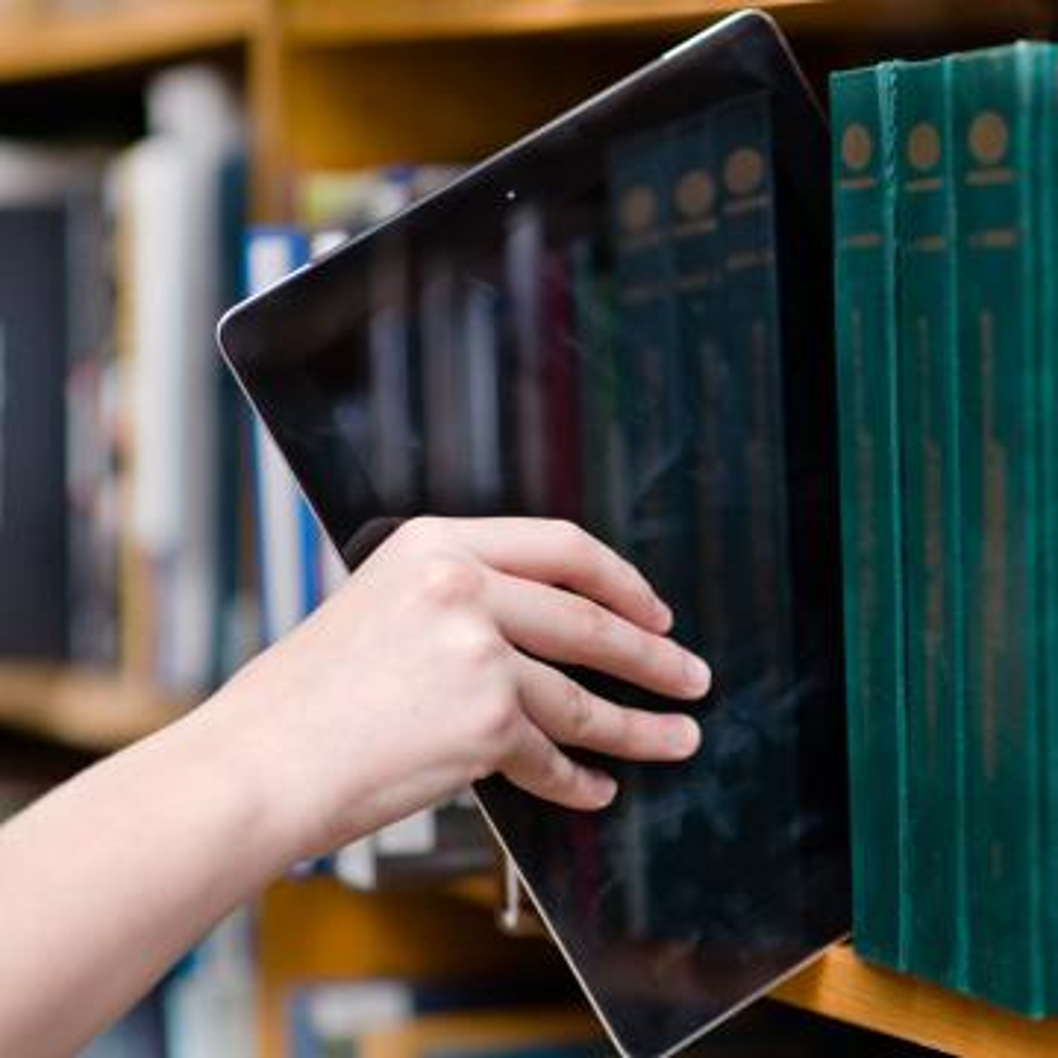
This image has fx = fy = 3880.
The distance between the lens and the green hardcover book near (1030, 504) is 106.6cm.
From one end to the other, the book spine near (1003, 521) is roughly 26.5cm.
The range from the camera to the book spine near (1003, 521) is 107.8cm.
